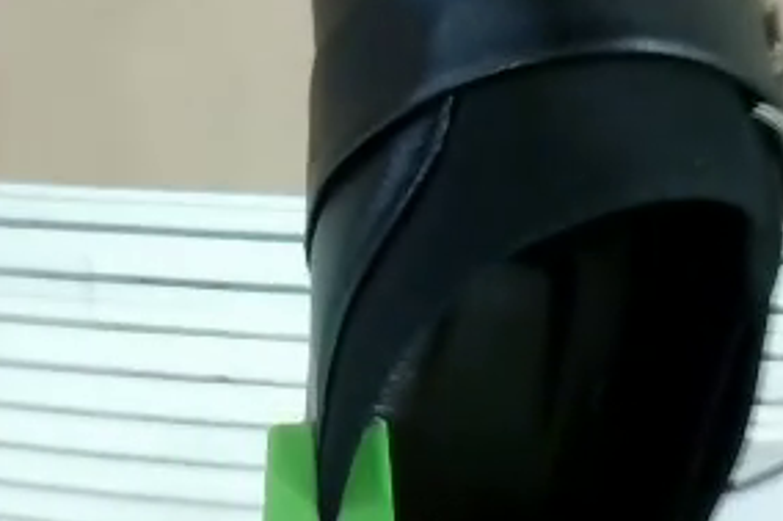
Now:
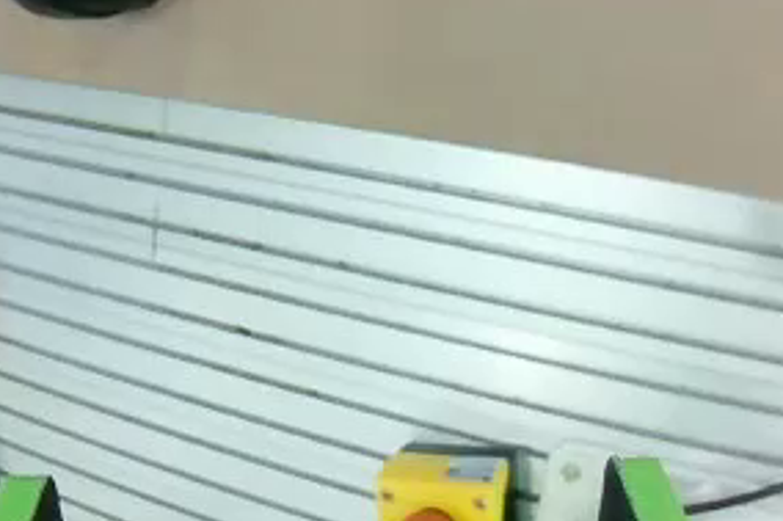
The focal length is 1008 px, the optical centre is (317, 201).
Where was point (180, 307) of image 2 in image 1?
[132, 365]
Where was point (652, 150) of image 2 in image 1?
out of view
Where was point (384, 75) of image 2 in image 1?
hidden
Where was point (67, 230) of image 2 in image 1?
out of view
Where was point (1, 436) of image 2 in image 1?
out of view
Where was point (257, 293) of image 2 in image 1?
[233, 336]
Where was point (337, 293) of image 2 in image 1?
hidden
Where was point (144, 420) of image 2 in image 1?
[105, 488]
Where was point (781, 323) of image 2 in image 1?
out of view
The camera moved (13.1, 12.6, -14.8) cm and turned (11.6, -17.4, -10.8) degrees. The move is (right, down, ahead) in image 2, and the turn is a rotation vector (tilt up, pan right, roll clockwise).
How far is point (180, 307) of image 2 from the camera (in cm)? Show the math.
Match in image 1: (132, 365)
Lens distortion: small
Corrected for the turn = (132, 365) rotated by (-11.6, 17.4, 10.8) degrees = (390, 570)
Shift in y = 570 − 307 = 263 px
Pixels from centre = 570 − 201 = 369 px
Depth = (focal length × move down − pixels from centre × move ahead) ÷ shift = (1008 × 12.6 − 369 × (-14.8)) ÷ 263 = (12700.8 − (-5461.2)) ÷ 263 = 18162 ÷ 263 = 69.1 cm
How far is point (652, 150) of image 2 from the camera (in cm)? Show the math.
Match in image 1: out of view, so can't triangulate
Estimated depth ≈ 40.7 cm
